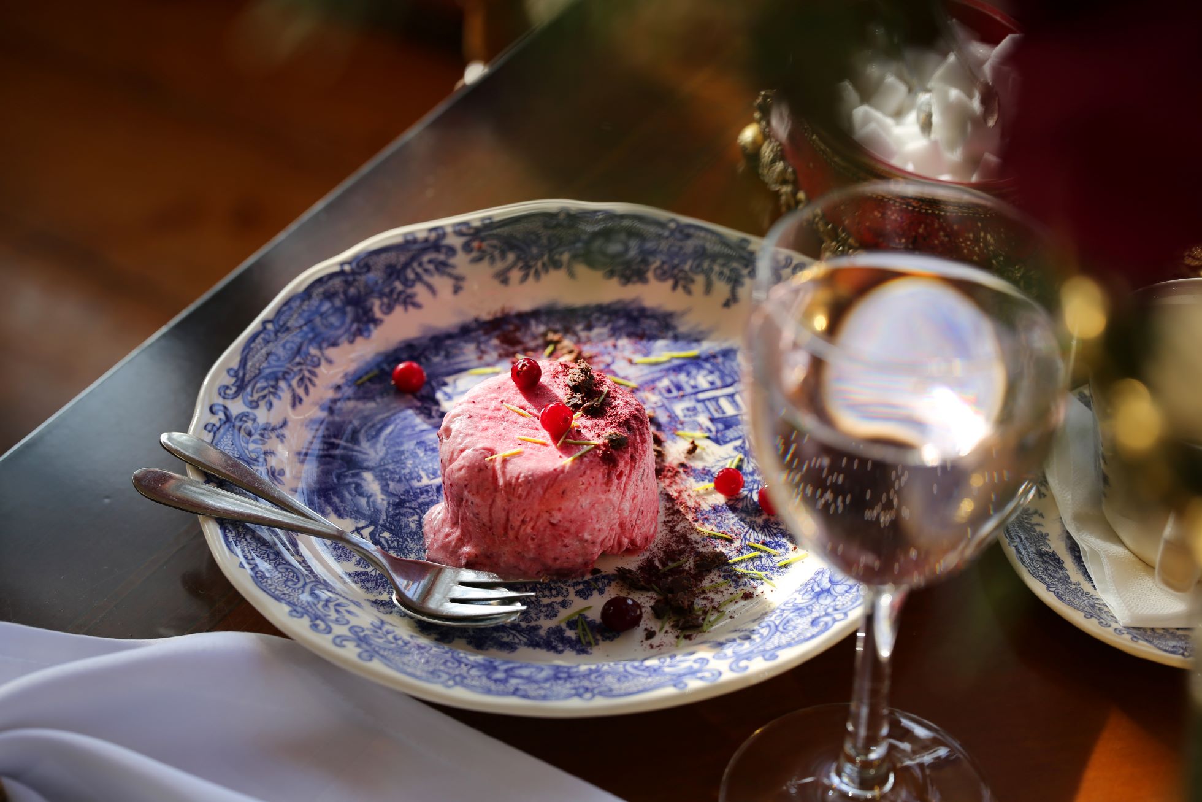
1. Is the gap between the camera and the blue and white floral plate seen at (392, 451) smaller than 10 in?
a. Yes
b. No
b
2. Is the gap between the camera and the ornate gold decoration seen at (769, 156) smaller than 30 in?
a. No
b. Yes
b
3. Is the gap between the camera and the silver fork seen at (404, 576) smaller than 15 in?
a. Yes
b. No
b
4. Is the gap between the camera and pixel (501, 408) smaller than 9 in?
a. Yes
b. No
b
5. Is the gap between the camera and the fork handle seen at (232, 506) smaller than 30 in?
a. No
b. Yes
b
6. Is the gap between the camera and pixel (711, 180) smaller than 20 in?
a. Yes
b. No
b
